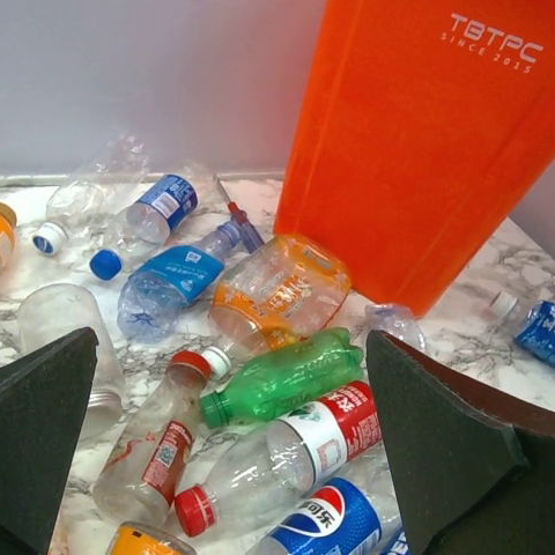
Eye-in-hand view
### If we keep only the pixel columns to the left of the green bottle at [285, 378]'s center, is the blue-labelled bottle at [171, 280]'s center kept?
yes

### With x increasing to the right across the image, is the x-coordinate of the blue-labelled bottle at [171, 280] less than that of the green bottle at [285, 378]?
yes

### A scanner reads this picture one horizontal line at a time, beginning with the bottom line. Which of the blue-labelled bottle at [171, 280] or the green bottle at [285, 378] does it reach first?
the green bottle

